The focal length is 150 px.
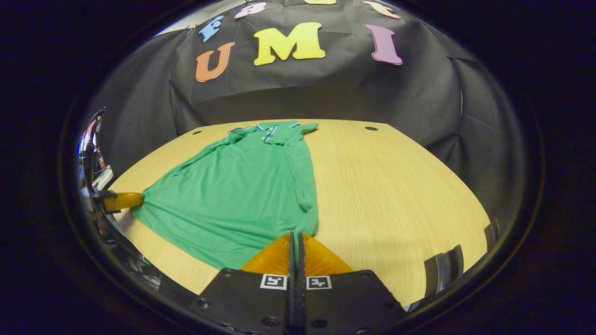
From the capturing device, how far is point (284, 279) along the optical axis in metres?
0.062

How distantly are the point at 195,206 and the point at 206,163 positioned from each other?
0.170 meters

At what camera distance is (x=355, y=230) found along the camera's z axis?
0.169 metres

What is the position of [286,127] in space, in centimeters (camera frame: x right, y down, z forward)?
(-4.7, -18.8, 52.5)

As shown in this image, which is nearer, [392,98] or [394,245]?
[394,245]

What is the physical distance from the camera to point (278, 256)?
9.7cm

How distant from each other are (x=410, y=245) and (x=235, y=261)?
0.724 ft

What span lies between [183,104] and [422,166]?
126.4 centimetres

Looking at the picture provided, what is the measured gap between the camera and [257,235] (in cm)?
17.0

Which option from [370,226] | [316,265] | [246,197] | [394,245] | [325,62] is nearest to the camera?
[316,265]

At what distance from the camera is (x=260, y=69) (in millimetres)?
533

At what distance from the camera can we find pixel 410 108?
492 millimetres

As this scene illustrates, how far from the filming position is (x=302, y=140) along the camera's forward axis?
0.411 metres

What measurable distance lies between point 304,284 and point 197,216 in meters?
0.210

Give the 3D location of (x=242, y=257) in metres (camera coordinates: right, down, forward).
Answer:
(-0.068, 0.115, 0.139)

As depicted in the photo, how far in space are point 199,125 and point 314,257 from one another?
3.397ft

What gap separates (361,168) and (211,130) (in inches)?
28.32

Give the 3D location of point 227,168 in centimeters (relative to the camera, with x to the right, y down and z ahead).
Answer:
(-16.1, -0.9, 30.9)

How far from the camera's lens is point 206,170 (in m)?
0.301

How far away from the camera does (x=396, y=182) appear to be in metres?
0.244

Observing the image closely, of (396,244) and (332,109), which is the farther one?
(332,109)

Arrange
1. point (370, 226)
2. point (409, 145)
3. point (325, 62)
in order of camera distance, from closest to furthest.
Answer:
point (370, 226)
point (409, 145)
point (325, 62)
